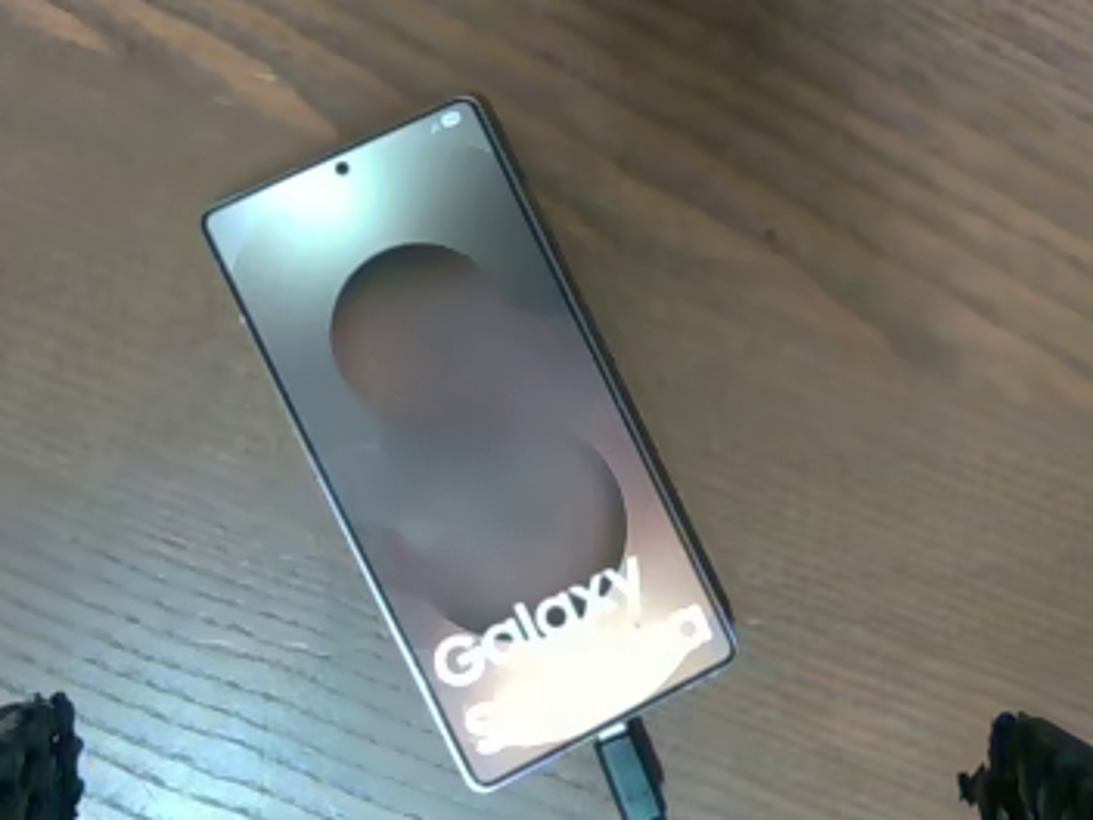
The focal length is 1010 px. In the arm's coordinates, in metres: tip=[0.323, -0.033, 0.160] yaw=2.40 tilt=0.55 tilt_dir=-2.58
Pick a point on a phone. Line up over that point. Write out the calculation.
Phone: pixel (467, 433)
Going straight down, the gripper lands at: (443, 595)
Offset right in the image ≈ 0.005 m
Offset up in the image ≈ 0.042 m
Image right, in the arm's axes = (cos(yaw), sin(yaw)) = (cos(2.40), sin(2.40)) = (-0.737, 0.675)
Image up, in the arm's axes = (-sin(yaw), cos(yaw)) = (-0.675, -0.737)
Move = offset right × image right + offset up × image up = 0.005 × (-0.737, 0.675) + 0.042 × (-0.675, -0.737) = (-0.032, -0.028) m
Target = tip + move = (0.323, -0.033) + (-0.032, -0.028) = (0.291, -0.061) m
Distance to move = √((-0.032)² + (-0.028)²) = 0.043 m
Lined up before the move (within 0.02 m)? 0.043 ≥ 0.02, so no
